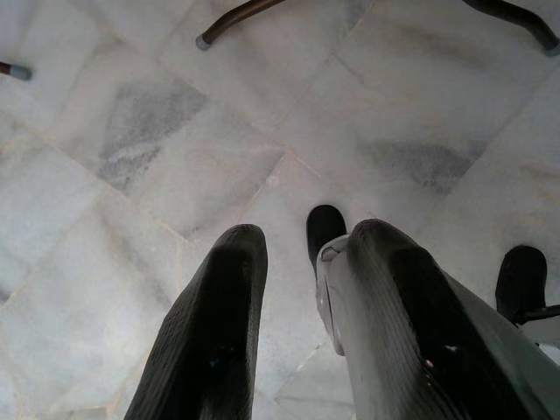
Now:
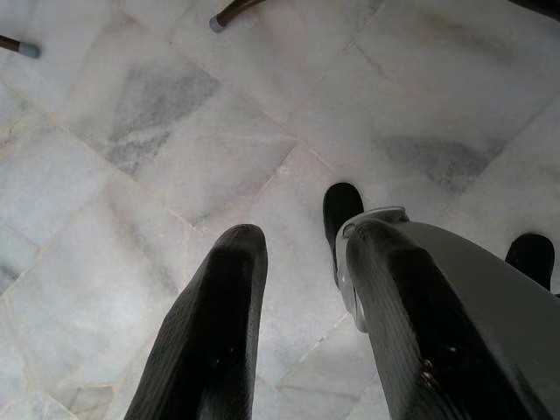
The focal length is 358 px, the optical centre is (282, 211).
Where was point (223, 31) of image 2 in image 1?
[209, 49]
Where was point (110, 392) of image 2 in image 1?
[104, 414]
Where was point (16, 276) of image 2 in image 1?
[6, 296]
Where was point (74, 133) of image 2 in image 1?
[65, 151]
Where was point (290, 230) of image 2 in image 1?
[281, 238]
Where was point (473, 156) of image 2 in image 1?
[456, 158]
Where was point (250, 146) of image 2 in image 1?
[239, 157]
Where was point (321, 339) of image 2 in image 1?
[317, 347]
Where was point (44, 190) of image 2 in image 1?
[35, 209]
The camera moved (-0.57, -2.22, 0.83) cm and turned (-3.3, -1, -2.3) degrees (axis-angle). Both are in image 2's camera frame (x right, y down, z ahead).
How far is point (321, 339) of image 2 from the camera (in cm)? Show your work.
Same point in image 1: (317, 347)
Lens distortion: small
Without the rotation = (317, 347) rotated by (3.3, 1, 2.3) degrees = (318, 325)
Disparity in y = 325 - 339 = -14 px
Pixels from centre = 325 - 211 = 114 px
Depth = (focal length * move down - pixels from centre * move ahead) / disparity = (358 * (-2.22) - 114 * 0.83) / (-14) = (-794.76 - 94.62) / (-14) = -889.38 / (-14) = 63.5 cm
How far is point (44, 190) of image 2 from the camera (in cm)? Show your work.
Same point in image 1: (35, 209)
Lens distortion: small
Without the rotation = (35, 209) rotated by (3.3, 1, 2.3) degrees = (44, 179)
Disparity in y = 179 - 190 = -11 px
Pixels from centre = 179 - 211 = -32 px
Depth = (focal length * move down - pixels from centre * move ahead) / disparity = (358 * (-2.22) - (-32) * 0.83) / (-11) = (-794.76 - (-26.56)) / (-11) = -768.2 / (-11) = 69.8 cm
